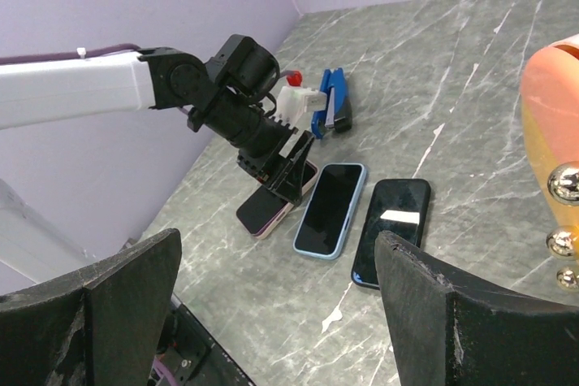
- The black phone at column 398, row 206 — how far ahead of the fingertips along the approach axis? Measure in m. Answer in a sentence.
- To be level with the black phone at column 398, row 206, the gripper must still advance 0.199 m.
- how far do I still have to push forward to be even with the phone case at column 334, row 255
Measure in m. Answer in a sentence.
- The remaining forward travel before the fingers are even with the phone case at column 334, row 255 is 0.159 m.
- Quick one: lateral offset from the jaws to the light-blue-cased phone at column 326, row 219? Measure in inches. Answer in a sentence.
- The sideways correction needed to align the end effector with the light-blue-cased phone at column 326, row 219 is 2.2 in right.
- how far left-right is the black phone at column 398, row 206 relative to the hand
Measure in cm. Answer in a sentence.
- Taken left-right from the claw, the black phone at column 398, row 206 is located 14.3 cm right.
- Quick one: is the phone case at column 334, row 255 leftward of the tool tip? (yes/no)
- no
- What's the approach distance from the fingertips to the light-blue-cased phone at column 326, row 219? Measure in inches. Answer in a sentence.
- The along-axis distance from the fingertips to the light-blue-cased phone at column 326, row 219 works out to 8.5 in.
